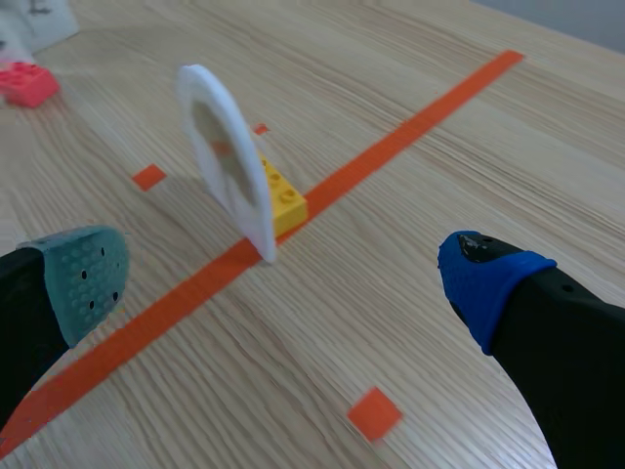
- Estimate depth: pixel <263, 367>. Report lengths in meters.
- It's about 0.19m away.
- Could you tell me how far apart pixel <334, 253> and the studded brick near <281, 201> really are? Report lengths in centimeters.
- About 5cm, straight-line.
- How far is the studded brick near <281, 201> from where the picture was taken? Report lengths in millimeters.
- It's roughly 235mm from the lens.
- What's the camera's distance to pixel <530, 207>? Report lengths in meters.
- Depth: 0.24m.
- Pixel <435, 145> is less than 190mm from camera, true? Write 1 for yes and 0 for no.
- 0
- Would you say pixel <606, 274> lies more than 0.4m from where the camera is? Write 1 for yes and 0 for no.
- 0
